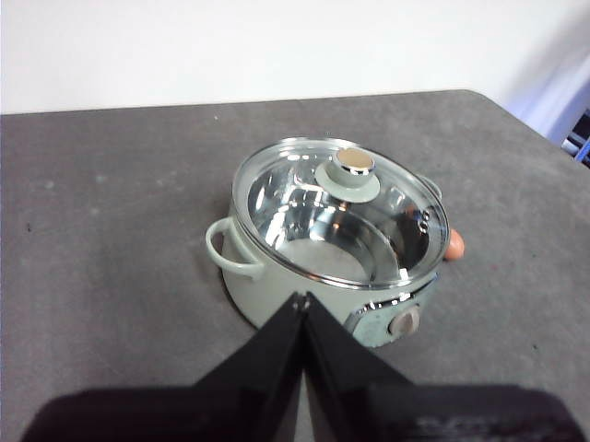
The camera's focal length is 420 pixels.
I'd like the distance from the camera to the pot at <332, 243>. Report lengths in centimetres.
56.9
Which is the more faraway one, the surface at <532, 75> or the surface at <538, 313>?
surface at <532, 75>
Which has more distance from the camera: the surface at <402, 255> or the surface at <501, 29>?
surface at <501, 29>
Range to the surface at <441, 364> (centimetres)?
49.1
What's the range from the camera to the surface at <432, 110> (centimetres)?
99.0
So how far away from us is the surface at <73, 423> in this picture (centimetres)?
5.2
